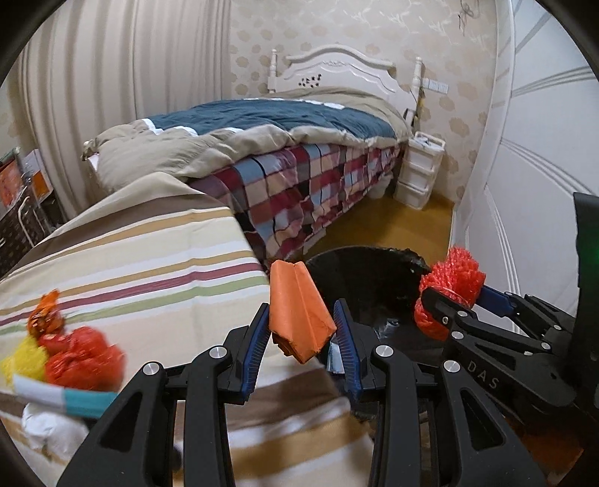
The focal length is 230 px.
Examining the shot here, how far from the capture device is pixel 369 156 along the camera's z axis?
1087mm

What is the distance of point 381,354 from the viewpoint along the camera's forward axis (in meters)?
0.07

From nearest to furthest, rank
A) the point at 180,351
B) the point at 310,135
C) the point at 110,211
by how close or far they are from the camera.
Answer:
the point at 180,351 < the point at 110,211 < the point at 310,135

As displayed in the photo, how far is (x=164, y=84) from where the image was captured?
133.5 cm

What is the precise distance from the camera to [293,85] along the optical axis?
6.391 feet

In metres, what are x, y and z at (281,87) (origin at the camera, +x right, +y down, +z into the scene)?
(-0.211, -1.791, 2.026)

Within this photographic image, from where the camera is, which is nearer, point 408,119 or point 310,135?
point 310,135

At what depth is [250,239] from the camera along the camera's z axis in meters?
0.58

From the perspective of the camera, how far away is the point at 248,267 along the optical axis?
22.6 cm

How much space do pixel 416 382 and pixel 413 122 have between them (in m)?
2.10

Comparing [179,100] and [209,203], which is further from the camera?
[179,100]

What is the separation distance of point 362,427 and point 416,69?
217.2cm

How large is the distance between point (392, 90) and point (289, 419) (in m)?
2.16

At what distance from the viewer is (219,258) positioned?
232 millimetres

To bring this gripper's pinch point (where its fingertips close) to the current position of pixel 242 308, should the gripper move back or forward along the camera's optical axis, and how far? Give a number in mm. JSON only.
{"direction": "forward", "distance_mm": 58}

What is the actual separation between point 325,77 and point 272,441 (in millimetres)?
2429

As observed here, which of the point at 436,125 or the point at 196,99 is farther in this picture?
the point at 196,99

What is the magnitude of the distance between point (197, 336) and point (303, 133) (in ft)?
1.98

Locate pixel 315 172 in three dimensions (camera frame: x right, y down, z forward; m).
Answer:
(0.050, -0.265, 0.730)

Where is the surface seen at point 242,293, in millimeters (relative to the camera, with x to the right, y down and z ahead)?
(-53, 37, 200)

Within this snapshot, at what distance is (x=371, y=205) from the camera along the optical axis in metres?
1.63

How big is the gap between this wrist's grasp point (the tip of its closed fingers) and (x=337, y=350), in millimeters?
251

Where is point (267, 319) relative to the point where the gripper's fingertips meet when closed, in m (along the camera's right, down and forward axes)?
(-0.015, -0.003, -0.025)

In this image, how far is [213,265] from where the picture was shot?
0.732 ft

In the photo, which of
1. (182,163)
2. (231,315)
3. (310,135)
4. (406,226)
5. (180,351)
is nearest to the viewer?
(180,351)

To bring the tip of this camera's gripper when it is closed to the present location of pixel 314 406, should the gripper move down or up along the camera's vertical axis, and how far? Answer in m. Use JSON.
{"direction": "down", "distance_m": 0.068}

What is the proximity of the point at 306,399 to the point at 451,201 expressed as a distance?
219.9cm
